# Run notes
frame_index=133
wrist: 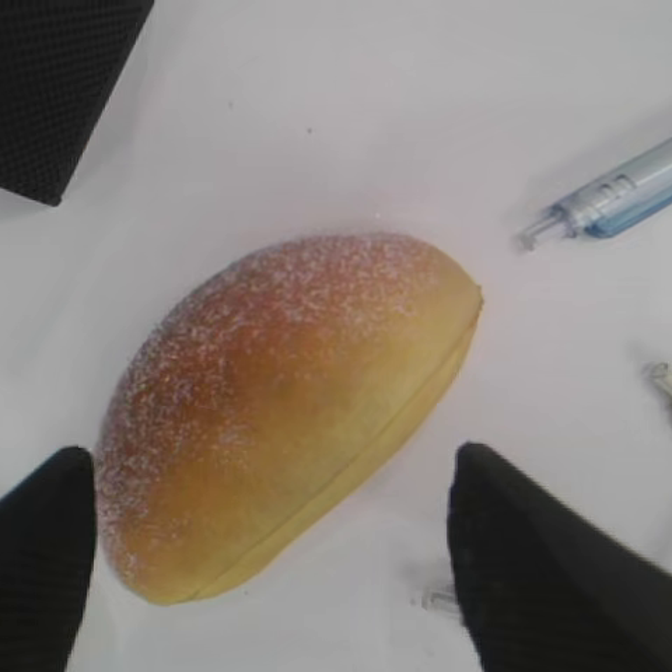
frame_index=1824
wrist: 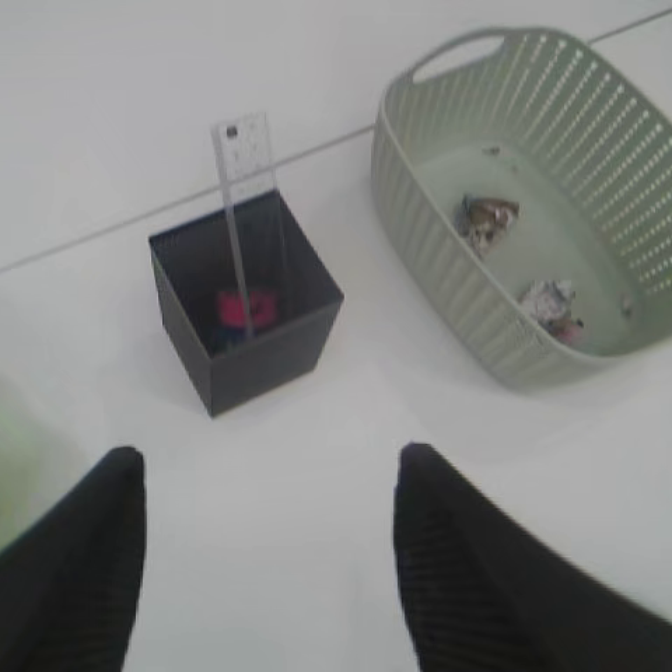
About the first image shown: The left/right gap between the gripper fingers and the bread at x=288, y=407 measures 0.4 cm right.
